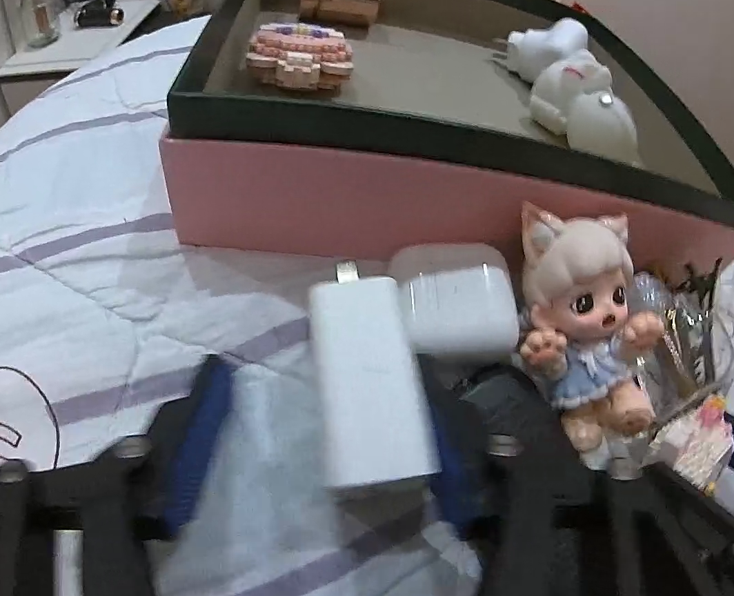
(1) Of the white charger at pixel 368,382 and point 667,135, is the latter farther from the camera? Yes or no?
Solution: yes
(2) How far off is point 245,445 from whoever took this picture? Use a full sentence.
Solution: The distance from the camera to point 245,445 comes out to 4.2 inches.
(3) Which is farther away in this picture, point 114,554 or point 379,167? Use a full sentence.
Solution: Comparing point 379,167 and point 114,554, the more distant object is point 379,167.
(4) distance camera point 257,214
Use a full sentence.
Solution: Point 257,214 has a depth from the camera of 5.0 inches.
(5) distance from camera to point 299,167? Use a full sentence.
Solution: From the viewpoint of this photo, point 299,167 is 4.5 inches away.
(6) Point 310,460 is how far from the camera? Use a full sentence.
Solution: The z-distance from the camera to point 310,460 is 4.3 inches.
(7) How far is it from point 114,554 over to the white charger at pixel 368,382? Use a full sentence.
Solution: distance from point 114,554 to the white charger at pixel 368,382 is roughly 2.6 inches
